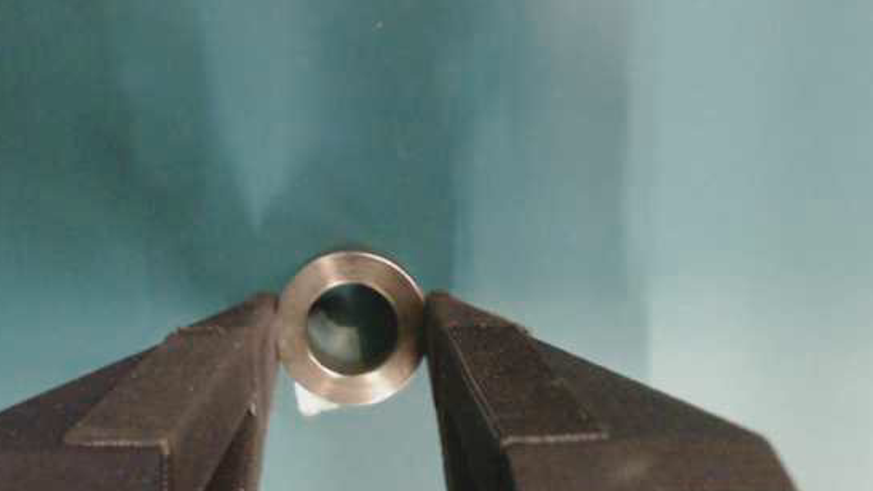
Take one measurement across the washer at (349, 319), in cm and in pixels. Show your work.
True size ~ 2.5 cm
Edges: (337, 253), (365, 403)
Size in the image = sqrt((365 - 337)**2 + (403 - 253)**2) = 153 px
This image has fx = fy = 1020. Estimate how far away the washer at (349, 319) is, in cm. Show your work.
Depth = focal length * true size / size in the image = 1020 * 2.5 / 153 = 16.7 cm
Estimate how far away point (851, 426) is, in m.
0.16
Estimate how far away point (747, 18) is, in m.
0.15
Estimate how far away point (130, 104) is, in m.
0.15
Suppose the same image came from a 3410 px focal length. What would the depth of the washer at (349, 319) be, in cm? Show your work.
Depth = focal length * true size / size in the image = 3410 * 2.5 / 153 = 55.7 cm
